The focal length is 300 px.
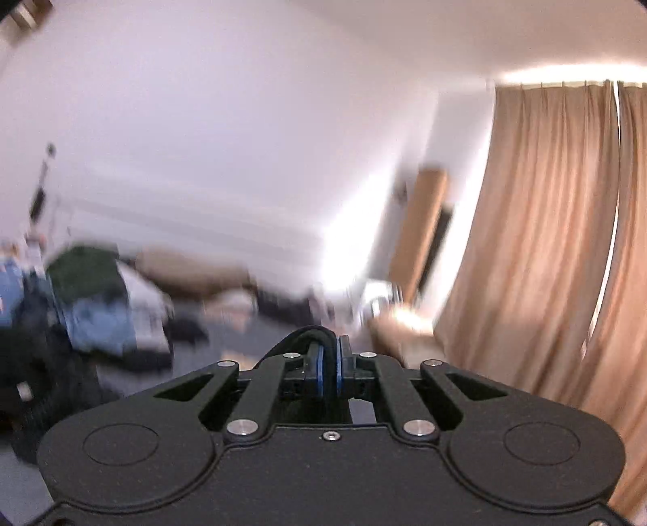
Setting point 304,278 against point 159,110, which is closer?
point 159,110

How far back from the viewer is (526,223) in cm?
151.9

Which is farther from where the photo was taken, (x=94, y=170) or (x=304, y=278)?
(x=304, y=278)

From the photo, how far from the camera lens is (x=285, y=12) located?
158.1cm

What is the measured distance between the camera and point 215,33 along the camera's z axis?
1.432m

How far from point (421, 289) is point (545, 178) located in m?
1.210

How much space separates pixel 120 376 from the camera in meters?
0.656

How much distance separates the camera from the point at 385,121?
7.238 ft

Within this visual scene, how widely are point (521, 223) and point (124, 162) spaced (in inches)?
94.03

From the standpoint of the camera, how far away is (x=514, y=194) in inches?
63.66

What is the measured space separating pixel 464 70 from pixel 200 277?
2410 millimetres

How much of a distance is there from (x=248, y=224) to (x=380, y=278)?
1.161 metres

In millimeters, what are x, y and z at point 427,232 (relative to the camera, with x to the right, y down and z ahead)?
(695, -268, 2151)

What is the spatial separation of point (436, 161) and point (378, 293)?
3.983 ft

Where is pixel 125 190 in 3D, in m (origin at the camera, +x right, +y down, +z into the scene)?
(-1.212, -0.456, 1.425)

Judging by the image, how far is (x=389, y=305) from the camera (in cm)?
213.7

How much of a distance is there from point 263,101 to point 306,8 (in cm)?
88.9

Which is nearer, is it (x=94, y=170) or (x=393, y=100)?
(x=94, y=170)

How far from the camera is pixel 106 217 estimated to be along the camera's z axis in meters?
1.387

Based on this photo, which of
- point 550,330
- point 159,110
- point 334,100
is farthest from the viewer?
point 334,100

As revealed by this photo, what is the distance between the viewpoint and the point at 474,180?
1.983m

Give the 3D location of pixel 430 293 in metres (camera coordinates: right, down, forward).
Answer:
(0.707, 0.184, 2.127)

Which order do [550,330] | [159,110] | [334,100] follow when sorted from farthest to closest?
[334,100] → [159,110] → [550,330]
